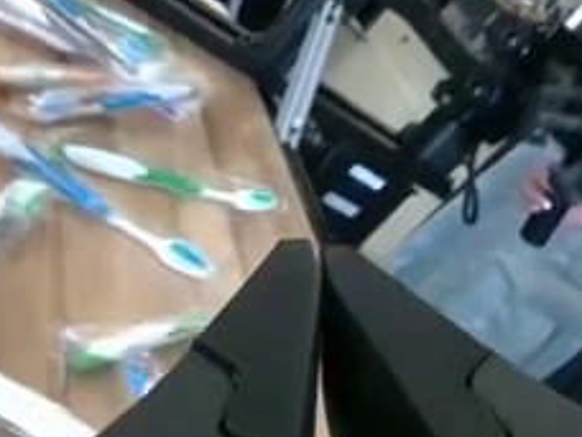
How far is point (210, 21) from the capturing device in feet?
2.719

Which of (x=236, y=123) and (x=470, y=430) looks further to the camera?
(x=236, y=123)

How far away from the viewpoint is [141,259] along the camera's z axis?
1.461 feet

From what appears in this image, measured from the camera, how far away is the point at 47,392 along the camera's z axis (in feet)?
1.077

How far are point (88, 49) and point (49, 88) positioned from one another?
85mm

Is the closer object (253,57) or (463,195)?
(253,57)

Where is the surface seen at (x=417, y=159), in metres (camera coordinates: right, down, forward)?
(0.141, -0.068, 0.948)

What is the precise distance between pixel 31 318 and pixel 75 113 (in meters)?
0.191

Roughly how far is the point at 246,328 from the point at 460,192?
3.046ft

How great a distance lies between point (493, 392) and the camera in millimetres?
69

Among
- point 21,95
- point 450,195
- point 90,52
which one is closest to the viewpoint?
point 21,95

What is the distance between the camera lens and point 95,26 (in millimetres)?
614

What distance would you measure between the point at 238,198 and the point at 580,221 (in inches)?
13.76

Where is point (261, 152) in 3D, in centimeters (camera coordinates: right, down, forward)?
(-2.6, -5.7, 69.5)

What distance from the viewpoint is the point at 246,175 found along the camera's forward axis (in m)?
0.635

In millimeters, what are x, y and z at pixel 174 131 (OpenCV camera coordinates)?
(-85, -64, 597)

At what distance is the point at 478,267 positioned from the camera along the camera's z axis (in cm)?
241.0

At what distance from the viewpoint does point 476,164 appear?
964mm

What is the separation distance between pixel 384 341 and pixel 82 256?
0.353 metres

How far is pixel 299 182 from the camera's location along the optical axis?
700mm

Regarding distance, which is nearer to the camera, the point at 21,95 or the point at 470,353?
the point at 470,353

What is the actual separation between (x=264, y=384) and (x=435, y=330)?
1.9cm

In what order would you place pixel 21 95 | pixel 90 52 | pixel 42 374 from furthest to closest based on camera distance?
pixel 90 52, pixel 21 95, pixel 42 374
